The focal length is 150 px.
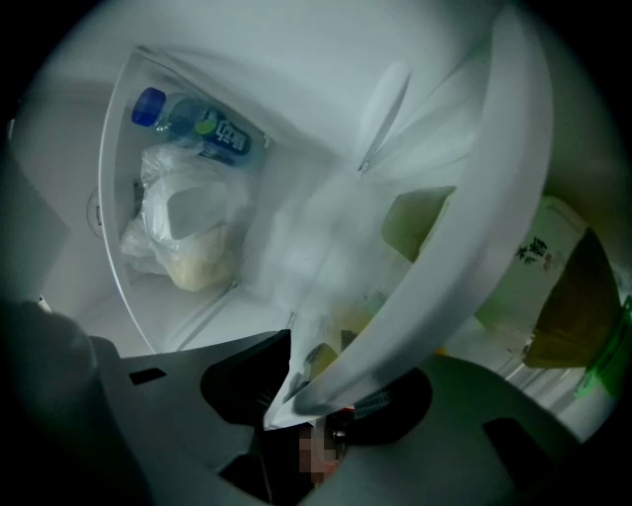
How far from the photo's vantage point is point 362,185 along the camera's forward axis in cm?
27.0

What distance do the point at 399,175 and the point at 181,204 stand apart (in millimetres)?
294

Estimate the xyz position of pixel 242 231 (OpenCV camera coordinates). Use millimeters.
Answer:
(-178, -62, 335)

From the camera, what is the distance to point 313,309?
1.308ft

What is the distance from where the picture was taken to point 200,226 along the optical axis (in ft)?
0.641

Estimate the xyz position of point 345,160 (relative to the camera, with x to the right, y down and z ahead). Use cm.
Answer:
(5.2, -17.7, 24.3)

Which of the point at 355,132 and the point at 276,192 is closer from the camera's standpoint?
the point at 355,132

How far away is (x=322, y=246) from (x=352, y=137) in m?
0.222

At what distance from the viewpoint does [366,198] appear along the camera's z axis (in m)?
0.278

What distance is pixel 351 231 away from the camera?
0.308 meters

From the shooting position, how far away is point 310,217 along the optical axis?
0.313 meters

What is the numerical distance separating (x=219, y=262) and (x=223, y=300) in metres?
0.124

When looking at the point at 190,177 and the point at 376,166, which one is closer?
the point at 190,177

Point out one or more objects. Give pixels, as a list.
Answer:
- shelf (464, 266)

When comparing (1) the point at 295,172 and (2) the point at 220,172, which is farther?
(1) the point at 295,172

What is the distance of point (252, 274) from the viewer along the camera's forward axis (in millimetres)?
390

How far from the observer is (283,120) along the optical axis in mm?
152

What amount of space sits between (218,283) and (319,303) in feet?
0.852
